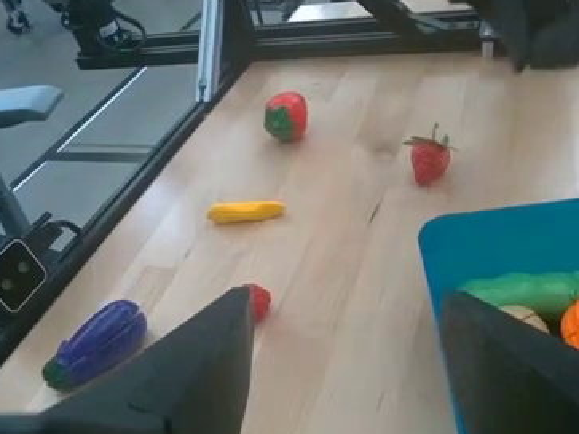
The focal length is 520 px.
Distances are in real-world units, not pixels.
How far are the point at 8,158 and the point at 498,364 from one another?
314.4 cm

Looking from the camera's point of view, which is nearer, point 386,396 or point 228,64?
point 386,396

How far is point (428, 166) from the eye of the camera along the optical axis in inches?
16.78

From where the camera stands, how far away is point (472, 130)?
0.485 meters

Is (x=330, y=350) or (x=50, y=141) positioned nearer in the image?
(x=330, y=350)

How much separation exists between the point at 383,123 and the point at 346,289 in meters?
0.225

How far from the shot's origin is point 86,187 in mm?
2430

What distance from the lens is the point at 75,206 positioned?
2.317 metres

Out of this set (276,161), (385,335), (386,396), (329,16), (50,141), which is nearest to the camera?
(386,396)

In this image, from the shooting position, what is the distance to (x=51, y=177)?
2.586m

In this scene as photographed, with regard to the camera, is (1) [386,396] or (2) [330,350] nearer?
(1) [386,396]

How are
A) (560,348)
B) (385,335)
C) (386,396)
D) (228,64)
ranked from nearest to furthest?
(560,348) < (386,396) < (385,335) < (228,64)

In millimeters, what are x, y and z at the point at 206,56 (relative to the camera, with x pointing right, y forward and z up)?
(-104, 665, 201)

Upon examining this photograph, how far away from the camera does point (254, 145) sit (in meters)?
0.547

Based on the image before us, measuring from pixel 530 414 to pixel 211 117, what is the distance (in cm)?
58.3

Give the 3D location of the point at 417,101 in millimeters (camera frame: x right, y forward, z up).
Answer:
(134, 549, 121)

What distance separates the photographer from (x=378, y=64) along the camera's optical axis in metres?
0.639

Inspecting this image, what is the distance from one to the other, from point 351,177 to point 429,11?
1.016 feet

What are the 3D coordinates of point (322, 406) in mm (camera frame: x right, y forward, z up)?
(20, 300, -111)

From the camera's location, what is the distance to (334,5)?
80.2 centimetres

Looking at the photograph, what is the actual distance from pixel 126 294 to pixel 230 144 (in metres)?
0.214

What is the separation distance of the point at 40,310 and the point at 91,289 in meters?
0.042

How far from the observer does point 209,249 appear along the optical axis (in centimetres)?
43.3
